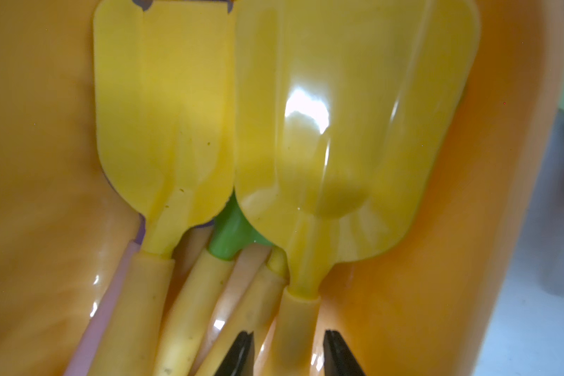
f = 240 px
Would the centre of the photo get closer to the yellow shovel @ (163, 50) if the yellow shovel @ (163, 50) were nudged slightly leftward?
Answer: no
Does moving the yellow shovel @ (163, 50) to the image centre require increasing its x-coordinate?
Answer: yes
